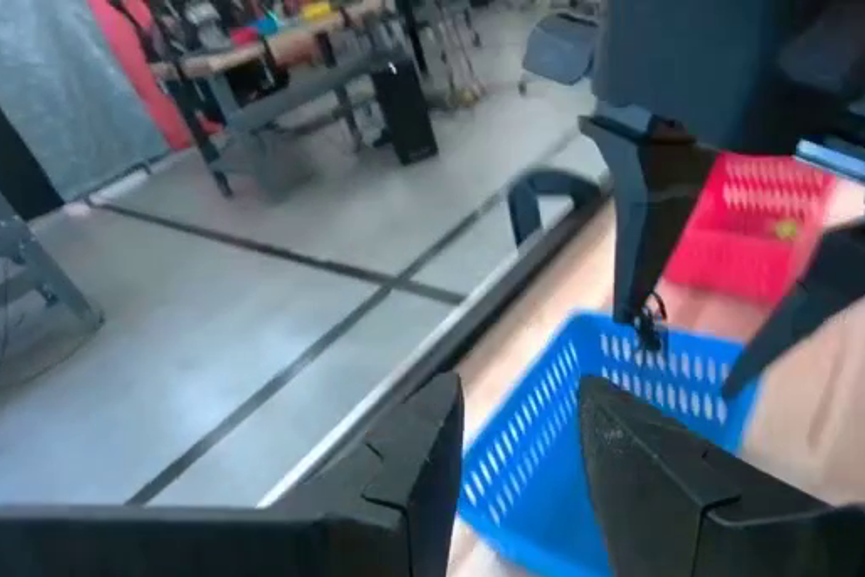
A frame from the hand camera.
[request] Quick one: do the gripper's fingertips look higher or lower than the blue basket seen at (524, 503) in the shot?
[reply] higher
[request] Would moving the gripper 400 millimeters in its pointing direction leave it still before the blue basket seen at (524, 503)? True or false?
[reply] false
